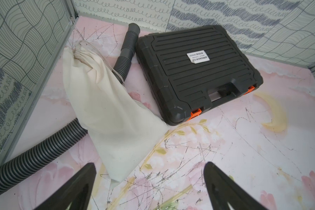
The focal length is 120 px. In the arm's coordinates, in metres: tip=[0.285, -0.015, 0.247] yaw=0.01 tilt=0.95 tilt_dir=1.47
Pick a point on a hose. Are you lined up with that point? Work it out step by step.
Hose: pixel (38, 152)
Spot straight below the gripper: (136, 167)
Gap right in the picture ~ -0.201 m
Gap up in the picture ~ 0.023 m
Picture right, in the arm's axes = (cos(yaw), sin(yaw)) = (cos(0.01), sin(0.01)) = (1.000, 0.010)
Picture up, in the arm's axes = (-sin(yaw), cos(yaw)) = (-0.010, 1.000)
Move = gap right * picture right + gap up * picture up = -0.201 * (1.000, 0.010) + 0.023 * (-0.010, 1.000) = (-0.201, 0.021) m
Goal = tip + move = (0.285, -0.015) + (-0.201, 0.021) = (0.084, 0.006) m
Length of the move = sqrt((-0.201)**2 + 0.021**2) = 0.202 m
Lined up (within 0.02 m)? 0.202 >= 0.02, so no
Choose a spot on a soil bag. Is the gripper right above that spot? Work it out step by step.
Soil bag: pixel (100, 102)
Spot straight below the gripper: (136, 167)
Gap right in the picture ~ -0.082 m
Gap up in the picture ~ 0.108 m
Picture right, in the arm's axes = (cos(yaw), sin(yaw)) = (cos(0.01), sin(0.01)) = (1.000, 0.010)
Picture up, in the arm's axes = (-sin(yaw), cos(yaw)) = (-0.010, 1.000)
Move = gap right * picture right + gap up * picture up = -0.082 * (1.000, 0.010) + 0.108 * (-0.010, 1.000) = (-0.083, 0.107) m
Goal = tip + move = (0.285, -0.015) + (-0.083, 0.107) = (0.202, 0.092) m
Length of the move = sqrt((-0.083)**2 + 0.107**2) = 0.135 m
Lined up (within 0.02 m)? 0.135 >= 0.02, so no
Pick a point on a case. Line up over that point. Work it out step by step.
Case: pixel (192, 72)
Spot straight below the gripper: (136, 167)
Gap right in the picture ~ 0.150 m
Gap up in the picture ~ 0.231 m
Picture right, in the arm's axes = (cos(yaw), sin(yaw)) = (cos(0.01), sin(0.01)) = (1.000, 0.010)
Picture up, in the arm's axes = (-sin(yaw), cos(yaw)) = (-0.010, 1.000)
Move = gap right * picture right + gap up * picture up = 0.150 * (1.000, 0.010) + 0.231 * (-0.010, 1.000) = (0.148, 0.233) m
Goal = tip + move = (0.285, -0.015) + (0.148, 0.233) = (0.433, 0.218) m
Length of the move = sqrt(0.148**2 + 0.233**2) = 0.276 m
Already lined up (within 0.02 m)? 0.276 >= 0.02, so no
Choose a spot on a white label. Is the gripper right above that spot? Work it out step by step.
White label: pixel (198, 57)
Spot straight below the gripper: (136, 167)
Gap right in the picture ~ 0.179 m
Gap up in the picture ~ 0.290 m
Picture right, in the arm's axes = (cos(yaw), sin(yaw)) = (cos(0.01), sin(0.01)) = (1.000, 0.010)
Picture up, in the arm's axes = (-sin(yaw), cos(yaw)) = (-0.010, 1.000)
Move = gap right * picture right + gap up * picture up = 0.179 * (1.000, 0.010) + 0.290 * (-0.010, 1.000) = (0.176, 0.292) m
Goal = tip + move = (0.285, -0.015) + (0.176, 0.292) = (0.461, 0.277) m
Length of the move = sqrt(0.176**2 + 0.292**2) = 0.341 m
Lined up (within 0.02 m)? 0.341 >= 0.02, so no
